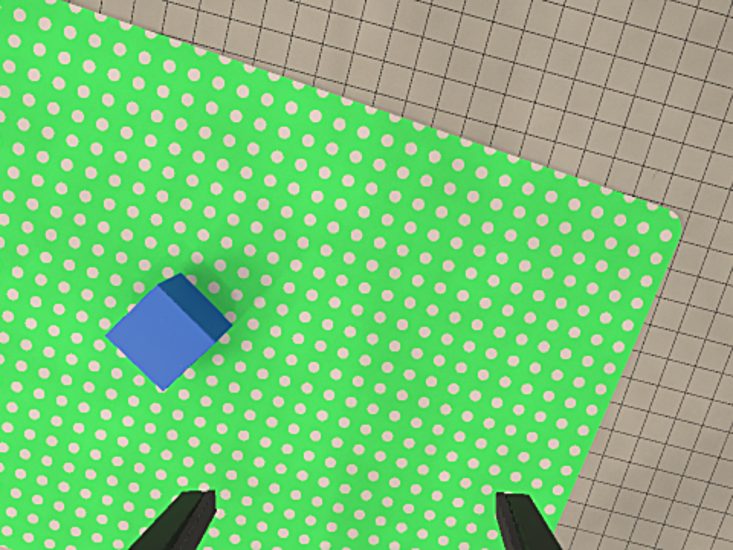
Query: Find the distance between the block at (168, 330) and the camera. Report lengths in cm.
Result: 30 cm.
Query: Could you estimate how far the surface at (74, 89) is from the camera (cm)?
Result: That's 31 cm.
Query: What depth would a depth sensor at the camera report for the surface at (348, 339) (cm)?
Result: Roughly 33 cm from the viewpoint.
